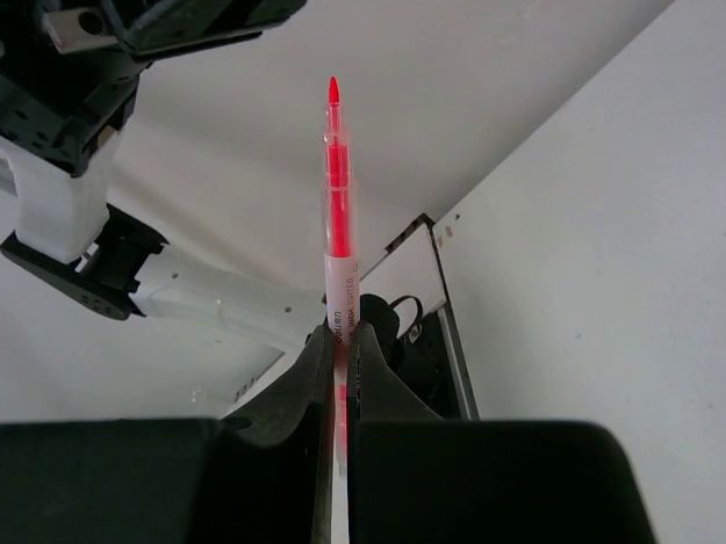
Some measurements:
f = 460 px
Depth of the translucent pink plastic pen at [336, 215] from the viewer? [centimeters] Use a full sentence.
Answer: In this image, the depth of the translucent pink plastic pen at [336, 215] is roughly 12.1 centimeters.
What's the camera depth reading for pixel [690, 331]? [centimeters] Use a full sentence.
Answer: By my estimate, pixel [690, 331] is 31.2 centimeters from the camera.
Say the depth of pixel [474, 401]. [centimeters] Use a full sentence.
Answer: Pixel [474, 401] is at a depth of 44.5 centimeters.
